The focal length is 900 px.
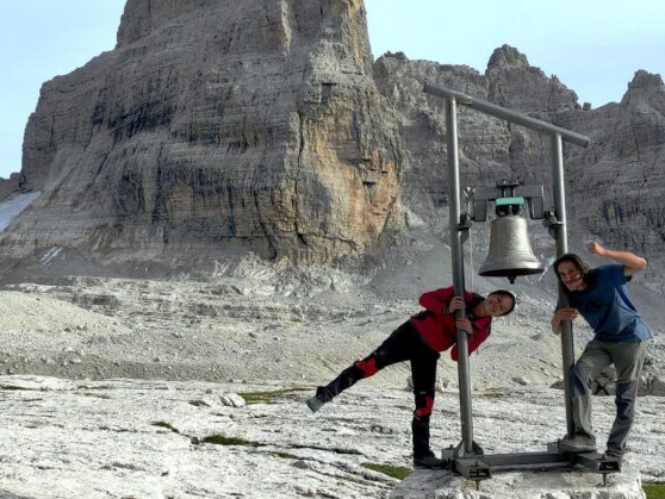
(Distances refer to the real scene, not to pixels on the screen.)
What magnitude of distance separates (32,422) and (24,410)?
2.36 m

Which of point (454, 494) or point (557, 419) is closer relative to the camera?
point (454, 494)

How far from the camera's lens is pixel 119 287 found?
6863 cm

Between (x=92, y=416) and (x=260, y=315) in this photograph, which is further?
(x=260, y=315)

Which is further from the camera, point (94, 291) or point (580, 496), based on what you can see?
point (94, 291)

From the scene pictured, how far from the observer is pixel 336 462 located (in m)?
16.1

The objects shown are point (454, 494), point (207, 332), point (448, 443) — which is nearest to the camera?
point (454, 494)

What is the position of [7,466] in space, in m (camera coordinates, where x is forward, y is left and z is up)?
(11.91, 4.34, -2.90)

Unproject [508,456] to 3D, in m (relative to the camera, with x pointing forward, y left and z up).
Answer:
(8.65, -1.71, -2.02)

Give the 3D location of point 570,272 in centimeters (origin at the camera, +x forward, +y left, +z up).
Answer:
(914, -243, -23)

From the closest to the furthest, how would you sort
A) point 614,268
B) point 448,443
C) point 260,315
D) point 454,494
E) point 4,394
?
point 454,494, point 614,268, point 448,443, point 4,394, point 260,315

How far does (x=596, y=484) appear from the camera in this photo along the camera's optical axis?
8196 mm

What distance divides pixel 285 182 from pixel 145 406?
58.5 meters

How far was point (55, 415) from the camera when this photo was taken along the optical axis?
19083 millimetres

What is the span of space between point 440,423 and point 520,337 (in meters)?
37.8

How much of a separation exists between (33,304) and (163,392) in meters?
30.6

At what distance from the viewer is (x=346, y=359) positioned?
4950 centimetres

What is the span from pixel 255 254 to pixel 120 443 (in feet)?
209

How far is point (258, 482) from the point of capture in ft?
44.8

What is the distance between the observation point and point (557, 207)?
30.3 ft

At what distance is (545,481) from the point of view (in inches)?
327

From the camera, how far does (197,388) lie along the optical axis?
31.4 meters

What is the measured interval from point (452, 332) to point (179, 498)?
4.60 m
